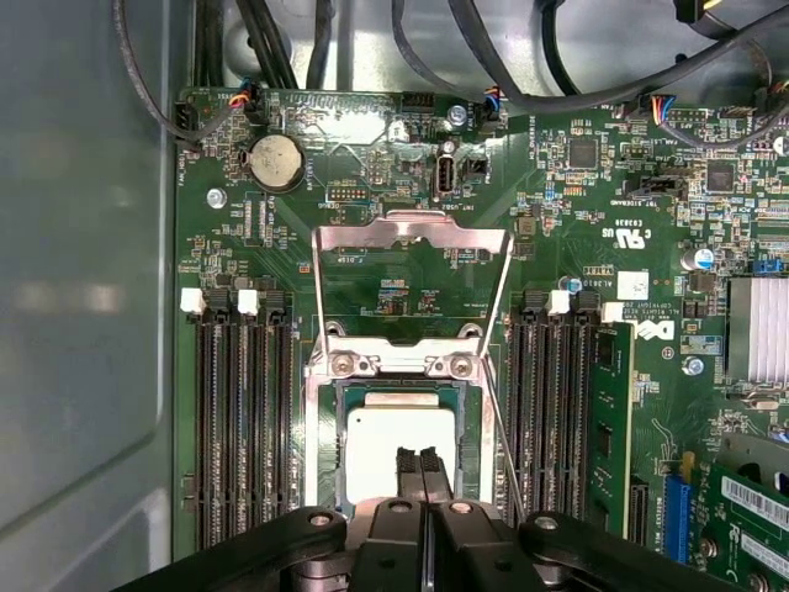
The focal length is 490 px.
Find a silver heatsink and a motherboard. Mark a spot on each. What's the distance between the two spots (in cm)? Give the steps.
Silver heatsink: pixel (760, 299), depth ≈ 19.3 cm
Motherboard: pixel (412, 270), depth ≈ 20.0 cm
Offset across the image ≈ 14.0 cm
Depth offset = 20.0 - 19.3 = 0.7 cm
Total distance = √(offset across the image² + depth offset²) = √(14.0² + 0.7²) = 14.0 cm
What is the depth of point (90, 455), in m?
0.14
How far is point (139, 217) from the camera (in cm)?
17.3
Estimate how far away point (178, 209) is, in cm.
19.6
